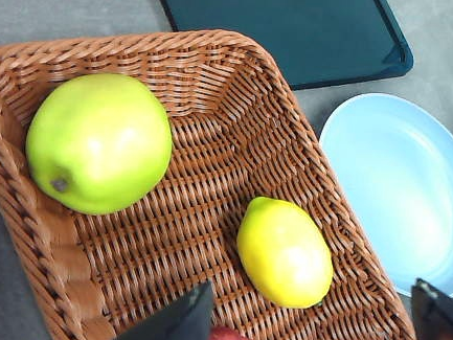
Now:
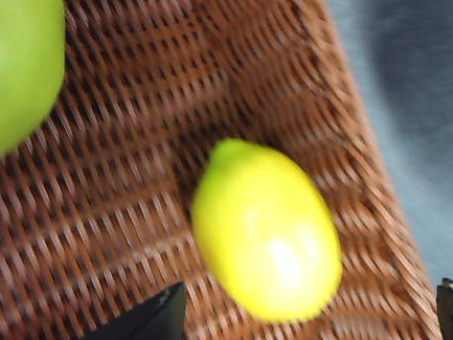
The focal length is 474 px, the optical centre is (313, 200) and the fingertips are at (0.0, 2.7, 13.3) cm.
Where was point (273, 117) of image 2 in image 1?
[279, 190]
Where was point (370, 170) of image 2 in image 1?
[345, 210]
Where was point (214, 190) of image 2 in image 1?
[256, 221]
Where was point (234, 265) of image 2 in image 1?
[270, 266]
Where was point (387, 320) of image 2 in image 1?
[367, 313]
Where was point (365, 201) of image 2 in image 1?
[344, 231]
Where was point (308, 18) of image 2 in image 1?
[299, 129]
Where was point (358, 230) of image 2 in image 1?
[341, 252]
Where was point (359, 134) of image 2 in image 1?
[336, 190]
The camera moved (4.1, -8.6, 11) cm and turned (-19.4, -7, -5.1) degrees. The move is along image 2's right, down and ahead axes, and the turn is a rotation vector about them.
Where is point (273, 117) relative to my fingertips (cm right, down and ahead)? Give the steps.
Match in image 1: (279, 190)
Lens distortion: small
With the camera's turn undone = (279, 190) rotated by (19.4, 7, 5.1) degrees = (346, 21)
Disparity in y = 21 - 117 = -96 px
Pixels from centre = 21 - 200 = -179 px
Depth = (focal length * move down - pixels from centre * move ahead) / disparity = (474 * (-8.6) - (-179) * 11) / (-96) = (-4076.4 - (-1969)) / (-96) = -2107.4 / (-96) = 22.0 cm
Right of the camera = (x - centre x) * depth / focal length = (273 - 313) * 22.0 / 474 = -1.9 cm
Down from the camera = (y - centre y) * depth / focal length = (117 - 200) * 22.0 / 474 = -3.9 cm
Offset = (right, down, depth) - fingertips = (-1.9, -3.9, 22.0) - (0.0, 2.7, 13.3) = (-1.9, -6.6, 8.7) cm
Would the fingertips close on that exact spot? no
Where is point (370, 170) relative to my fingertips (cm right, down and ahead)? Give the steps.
Match in image 1: (345, 210)
Lens distortion: small
With the camera's turn undone = (345, 210) rotated by (19.4, 7, 5.1) degrees = (414, 49)
Disparity in y = 49 - 170 = -121 px
Pixels from centre = 49 - 200 = -151 px
Depth = (focal length * move down - pixels from centre * move ahead) / disparity = (474 * (-8.6) - (-151) * 11) / (-121) = (-4076.4 - (-1661)) / (-121) = -2415.4 / (-121) = 20.0 cm
Right of the camera = (x - centre x) * depth / focal length = (370 - 313) * 20.0 / 474 = 2.4 cm
Down from the camera = (y - centre y) * depth / focal length = (170 - 200) * 20.0 / 474 = -1.3 cm
Offset = (right, down, depth) - fingertips = (2.4, -1.3, 20.0) - (0.0, 2.7, 13.3) = (2.4, -4.0, 6.7) cm
Would the fingertips close on that exact spot? no
